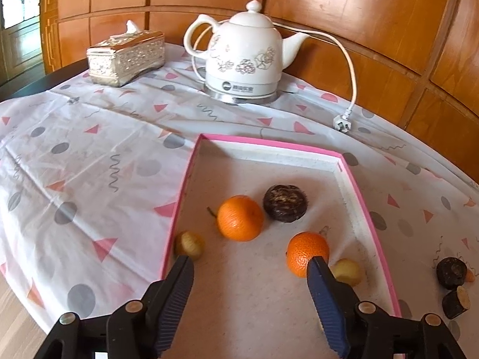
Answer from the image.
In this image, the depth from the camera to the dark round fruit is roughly 22.7 centimeters.
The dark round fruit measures 4.4 centimeters across.
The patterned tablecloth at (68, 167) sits 24.5 centimeters from the camera.
